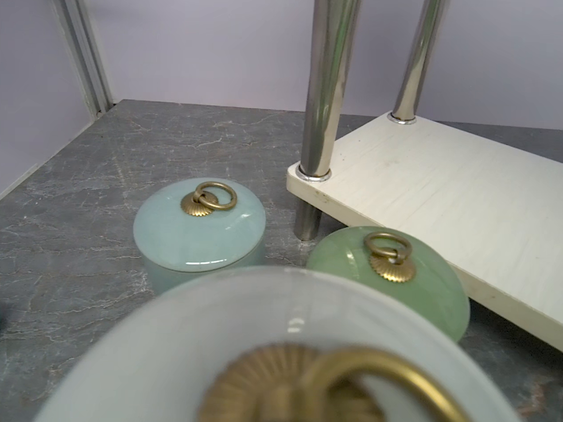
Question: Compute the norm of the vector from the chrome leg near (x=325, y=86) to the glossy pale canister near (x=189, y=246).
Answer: Approximately 5.5 in.

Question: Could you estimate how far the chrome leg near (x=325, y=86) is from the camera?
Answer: 8.1 in or so.

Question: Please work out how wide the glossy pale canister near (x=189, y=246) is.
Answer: roughly 3.0 in

